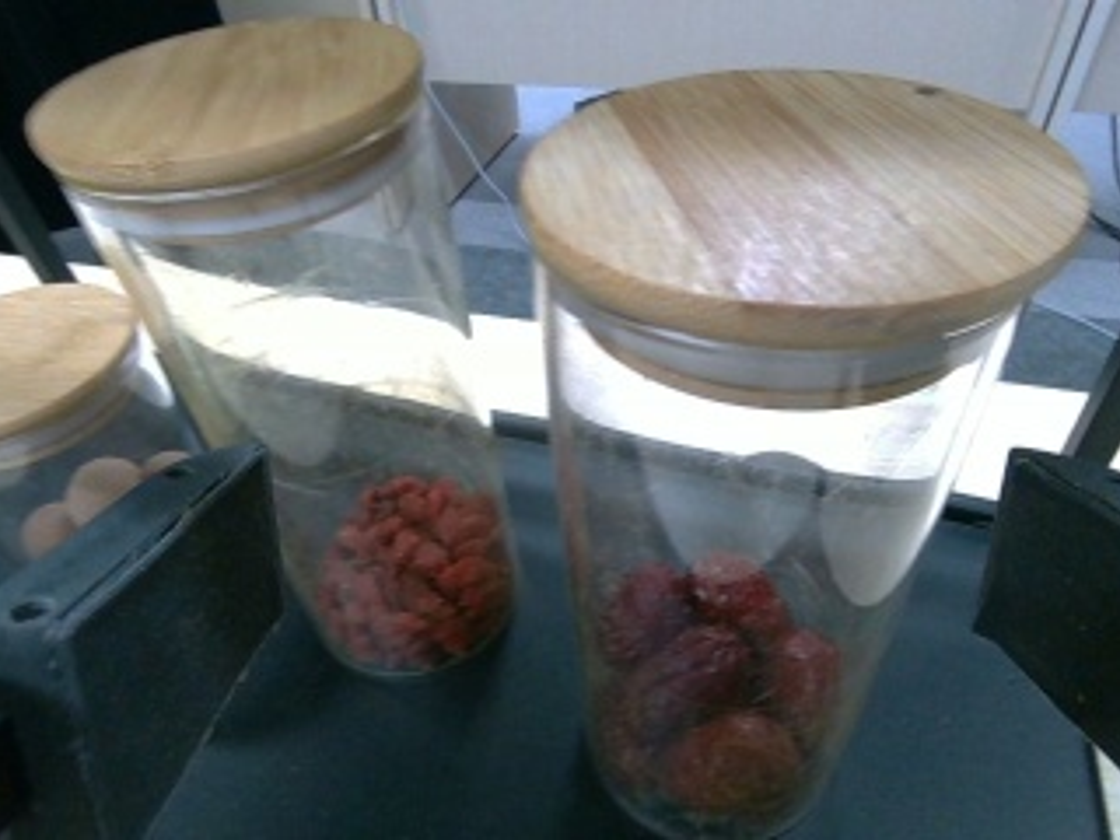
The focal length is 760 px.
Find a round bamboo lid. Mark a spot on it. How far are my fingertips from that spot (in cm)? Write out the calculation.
Where the fingertips would meet: pixel (615, 464), depth: about 11.2 cm
Round bamboo lid: pixel (775, 208), depth: about 8.8 cm
Forward = object depth - fingertip depth = 8.8 - 11.2 = -2.4 cm
Right of the fingertips: about 1.7 cm
Down from the fingertips: about -3.1 cm
Distance = sqrt(forward^2 + right^2 + down^2) = sqrt((-2.4)^2 + 1.7^2 + (-3.1)^2) = 4.3 cm
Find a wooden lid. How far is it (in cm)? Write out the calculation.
Location: (243, 99)
Edges: (28, 141), (417, 71)
Size in pixels = sqrt((417 - 28)^2 + (141 - 71)^2) = 395 px
Real size: about 6.3 cm
Distance from the camera = focal length * real size / size in pixels = 760 * 6.3 / 395 = 12.1 cm
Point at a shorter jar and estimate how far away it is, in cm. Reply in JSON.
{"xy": [19, 393], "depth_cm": 18.9}
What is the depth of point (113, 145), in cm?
11.7
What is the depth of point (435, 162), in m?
0.148
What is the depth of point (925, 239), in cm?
8.1
